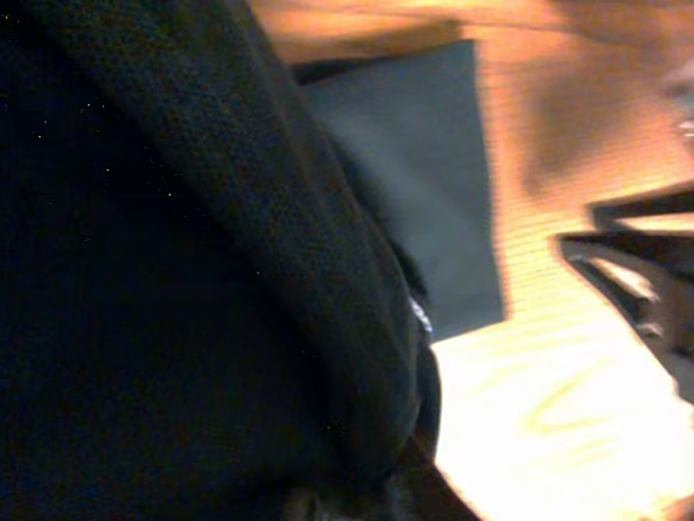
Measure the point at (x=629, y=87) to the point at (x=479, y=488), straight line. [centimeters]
26.7 cm
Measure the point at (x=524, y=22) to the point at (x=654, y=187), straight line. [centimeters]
13.4 cm
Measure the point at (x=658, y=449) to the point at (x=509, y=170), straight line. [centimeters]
26.2 cm
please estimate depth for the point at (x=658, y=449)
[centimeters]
35.3 cm
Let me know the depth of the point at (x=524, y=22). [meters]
0.238 m
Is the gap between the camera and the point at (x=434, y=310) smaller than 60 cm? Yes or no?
Yes
